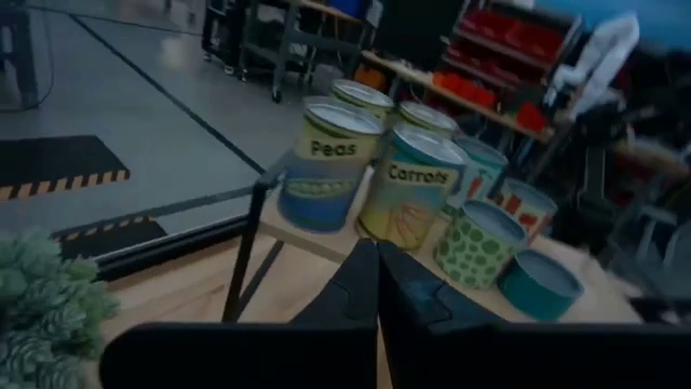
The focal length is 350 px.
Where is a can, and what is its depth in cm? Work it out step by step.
Location: (341, 130)
Opposite edges: (292, 156), (362, 175)
Span in the image = sqrt((362 - 292)^2 + (175 - 156)^2) = 73 px
Real span: about 5.9 cm
Distance = focal length * real span / span in the image = 350 * 5.9 / 73 = 28.3 cm
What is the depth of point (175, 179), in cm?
199.1
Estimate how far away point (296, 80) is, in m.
3.96
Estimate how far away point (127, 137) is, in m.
2.20
